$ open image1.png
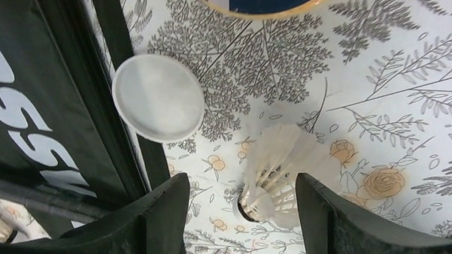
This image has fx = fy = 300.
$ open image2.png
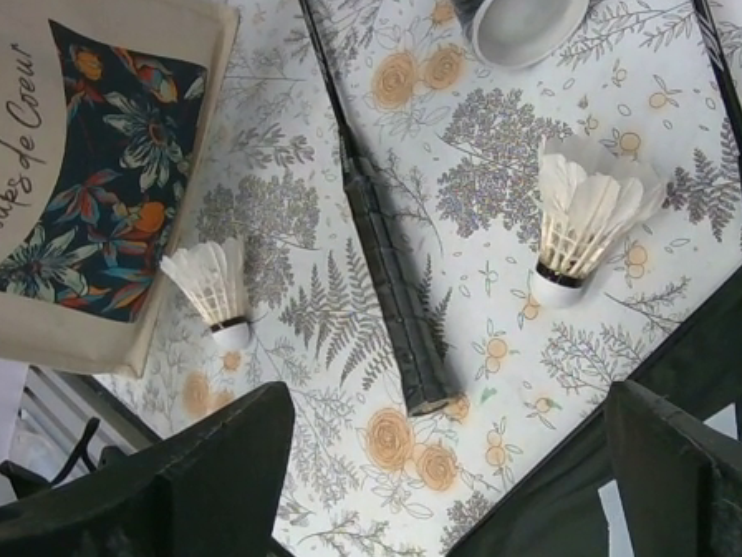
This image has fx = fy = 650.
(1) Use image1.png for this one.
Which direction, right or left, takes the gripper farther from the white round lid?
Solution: right
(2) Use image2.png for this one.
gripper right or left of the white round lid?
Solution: left
